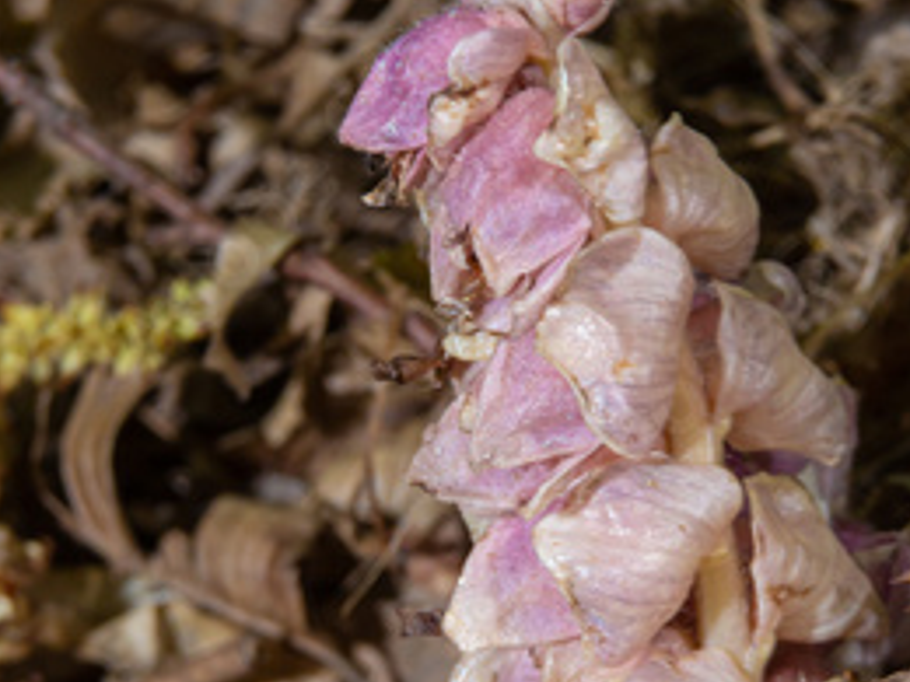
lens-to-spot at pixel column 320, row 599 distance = 31.5 cm.
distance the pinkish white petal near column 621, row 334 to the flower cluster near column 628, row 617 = 2.3 cm.
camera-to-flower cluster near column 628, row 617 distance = 21.4 cm.
